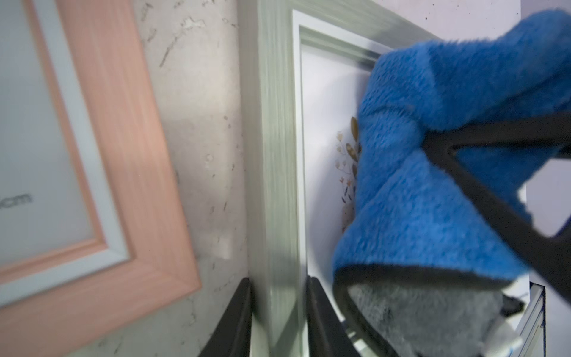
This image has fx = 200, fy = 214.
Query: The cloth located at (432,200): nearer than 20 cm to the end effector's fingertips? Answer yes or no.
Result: Yes.
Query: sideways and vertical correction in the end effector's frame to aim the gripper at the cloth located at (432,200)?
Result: 6.3 cm right / 4.1 cm up.
